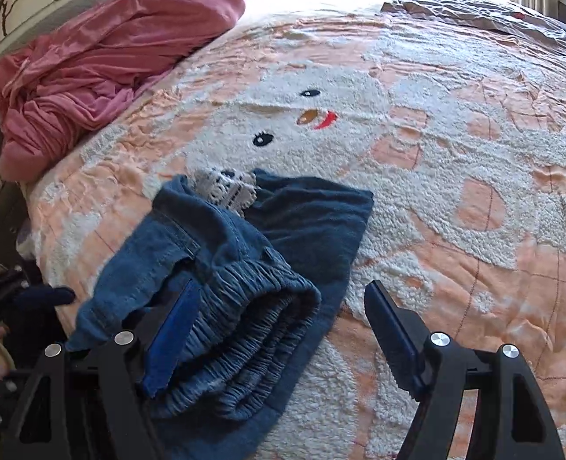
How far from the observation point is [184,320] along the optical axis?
3.78 inches

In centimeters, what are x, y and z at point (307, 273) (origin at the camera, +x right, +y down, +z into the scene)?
(1.7, 2.9, 17.9)

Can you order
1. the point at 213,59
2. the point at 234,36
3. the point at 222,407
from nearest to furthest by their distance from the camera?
the point at 222,407
the point at 213,59
the point at 234,36

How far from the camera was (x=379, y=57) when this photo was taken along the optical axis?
1.214 feet

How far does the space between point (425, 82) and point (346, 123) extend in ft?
0.510

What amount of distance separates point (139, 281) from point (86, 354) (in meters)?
0.106

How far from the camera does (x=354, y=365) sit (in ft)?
0.484

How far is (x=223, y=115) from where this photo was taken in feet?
1.222

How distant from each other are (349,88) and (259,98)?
0.448 ft

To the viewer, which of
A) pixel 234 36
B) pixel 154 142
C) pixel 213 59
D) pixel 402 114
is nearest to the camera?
pixel 402 114

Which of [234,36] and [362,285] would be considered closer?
[362,285]

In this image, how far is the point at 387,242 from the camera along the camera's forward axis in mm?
192

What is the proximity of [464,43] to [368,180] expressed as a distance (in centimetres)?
46.9

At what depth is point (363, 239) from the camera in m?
0.200

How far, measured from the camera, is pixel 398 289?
0.167 meters

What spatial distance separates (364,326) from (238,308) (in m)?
0.084

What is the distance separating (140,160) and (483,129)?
469 millimetres

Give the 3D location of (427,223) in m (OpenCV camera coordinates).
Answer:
(0.113, -0.004, 0.191)

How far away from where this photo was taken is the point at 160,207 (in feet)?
0.688

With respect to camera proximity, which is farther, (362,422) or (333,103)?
(333,103)

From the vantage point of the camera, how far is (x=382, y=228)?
20.0 centimetres

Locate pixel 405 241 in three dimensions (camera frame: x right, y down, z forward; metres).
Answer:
(0.091, 0.010, 0.188)
